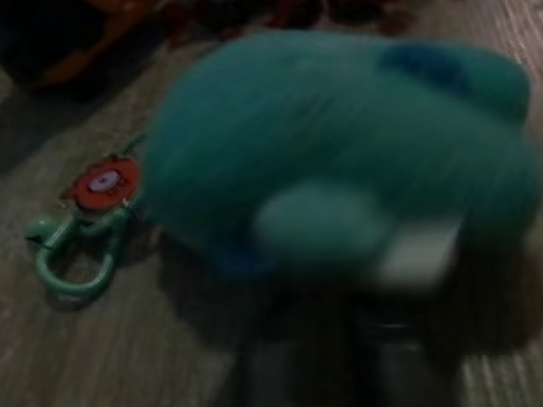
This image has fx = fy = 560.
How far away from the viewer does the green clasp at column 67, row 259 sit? 0.169 m.
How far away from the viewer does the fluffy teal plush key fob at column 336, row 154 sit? 0.104 m.
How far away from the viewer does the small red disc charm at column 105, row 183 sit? 0.175 m.
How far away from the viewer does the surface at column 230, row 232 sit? 0.118 m.
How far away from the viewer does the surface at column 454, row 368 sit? 0.106 m.
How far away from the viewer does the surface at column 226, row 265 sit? 0.121 m.
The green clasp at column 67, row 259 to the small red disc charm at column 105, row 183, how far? 0.026 m.
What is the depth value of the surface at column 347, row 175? 0.105 m.
